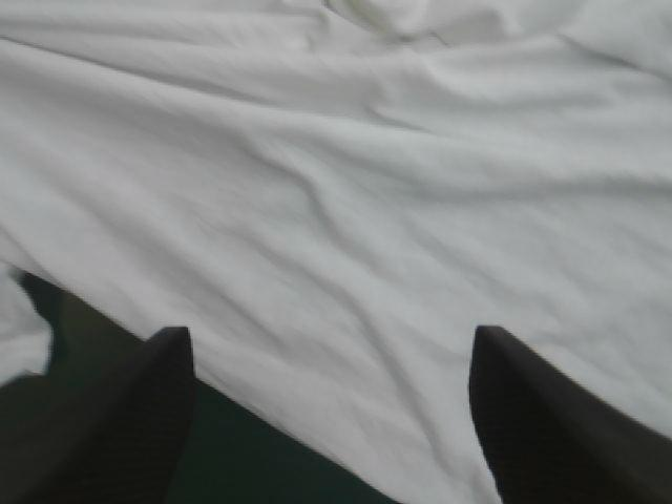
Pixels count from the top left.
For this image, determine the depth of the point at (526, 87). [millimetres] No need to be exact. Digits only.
238
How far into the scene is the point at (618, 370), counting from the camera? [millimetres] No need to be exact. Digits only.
255
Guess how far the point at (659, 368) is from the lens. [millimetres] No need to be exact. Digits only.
256
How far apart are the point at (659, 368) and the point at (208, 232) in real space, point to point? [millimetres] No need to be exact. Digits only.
228
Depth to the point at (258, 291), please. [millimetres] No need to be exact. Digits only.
247
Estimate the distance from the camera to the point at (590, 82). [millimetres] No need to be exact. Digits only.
237
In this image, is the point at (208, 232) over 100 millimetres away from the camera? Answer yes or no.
Yes
